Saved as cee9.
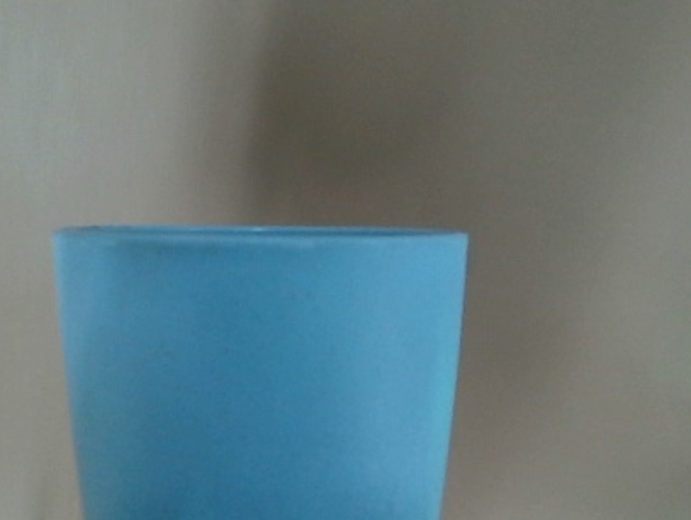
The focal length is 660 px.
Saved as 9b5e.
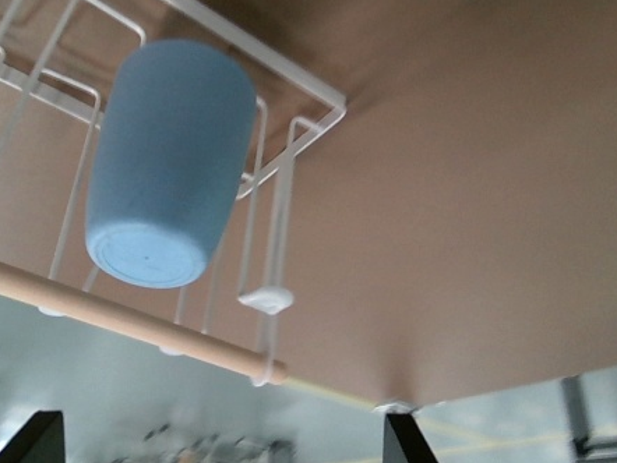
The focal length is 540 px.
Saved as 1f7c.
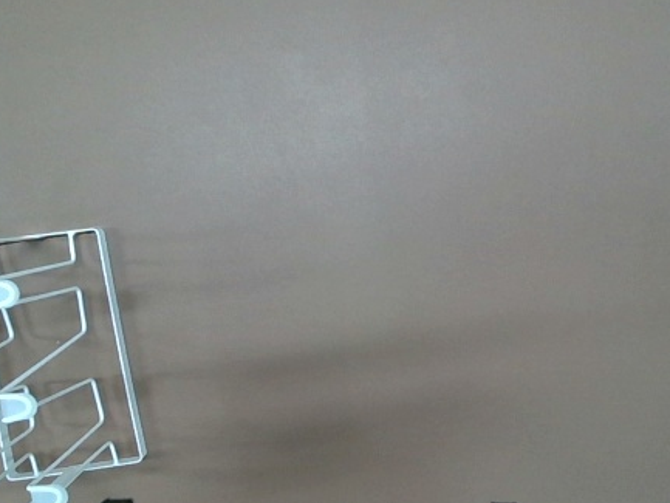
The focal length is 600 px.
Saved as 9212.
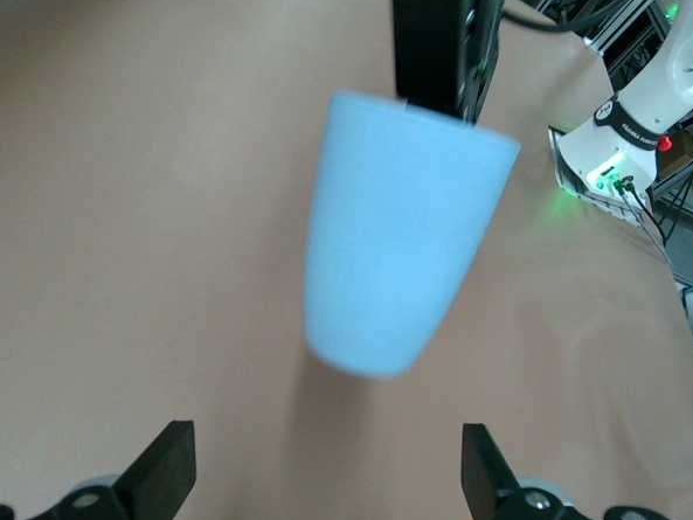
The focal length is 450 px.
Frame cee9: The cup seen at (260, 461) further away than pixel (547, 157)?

no

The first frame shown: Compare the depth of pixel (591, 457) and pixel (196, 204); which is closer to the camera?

pixel (196, 204)

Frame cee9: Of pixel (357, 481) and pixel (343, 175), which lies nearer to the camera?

pixel (357, 481)

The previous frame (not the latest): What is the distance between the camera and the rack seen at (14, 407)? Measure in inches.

about 16.7in

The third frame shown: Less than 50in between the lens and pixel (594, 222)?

yes

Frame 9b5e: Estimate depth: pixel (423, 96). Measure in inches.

about 13.7in

